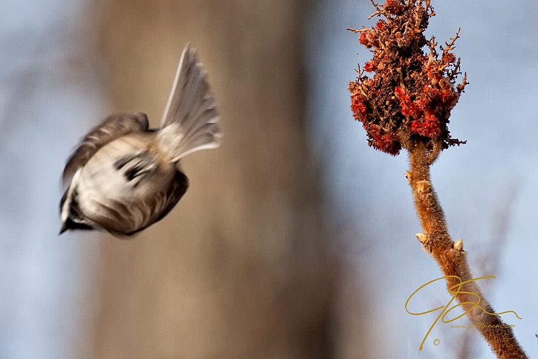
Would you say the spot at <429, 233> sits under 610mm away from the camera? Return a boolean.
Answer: true
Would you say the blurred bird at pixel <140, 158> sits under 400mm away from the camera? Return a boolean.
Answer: false
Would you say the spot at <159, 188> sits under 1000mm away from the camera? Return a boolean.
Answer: true
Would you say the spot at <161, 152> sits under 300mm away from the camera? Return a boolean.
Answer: false
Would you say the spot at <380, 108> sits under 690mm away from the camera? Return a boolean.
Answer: true
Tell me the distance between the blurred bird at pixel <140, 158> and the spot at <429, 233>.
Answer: 20.4cm
